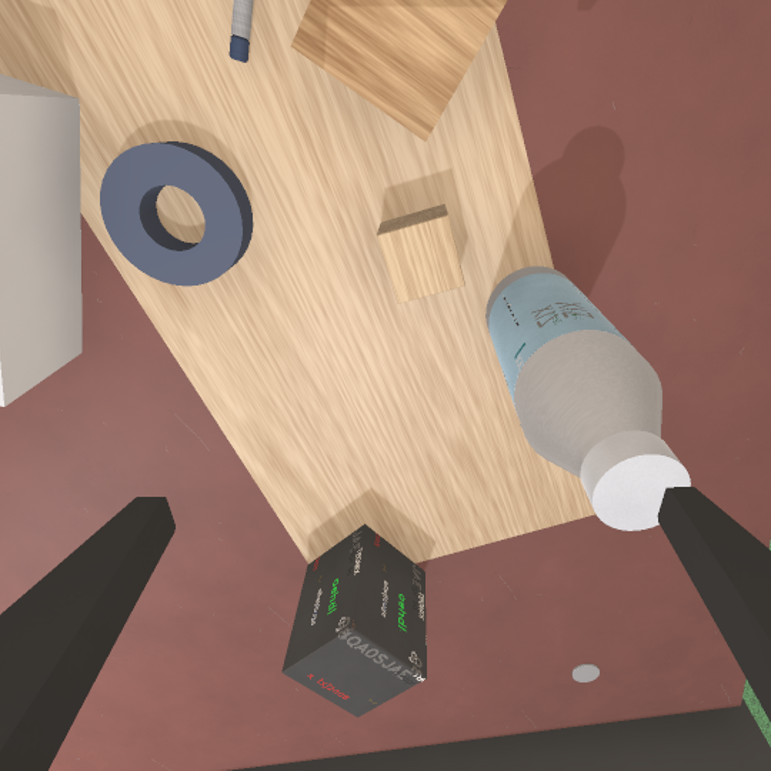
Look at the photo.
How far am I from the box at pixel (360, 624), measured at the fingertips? 0.245 meters
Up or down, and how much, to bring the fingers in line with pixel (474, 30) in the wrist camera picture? 0.088 meters up
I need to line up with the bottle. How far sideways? 0.058 meters right
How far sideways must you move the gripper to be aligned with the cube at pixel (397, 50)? 0.006 meters left
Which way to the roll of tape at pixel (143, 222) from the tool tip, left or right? Left
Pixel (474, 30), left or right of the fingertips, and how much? 0.023 meters right
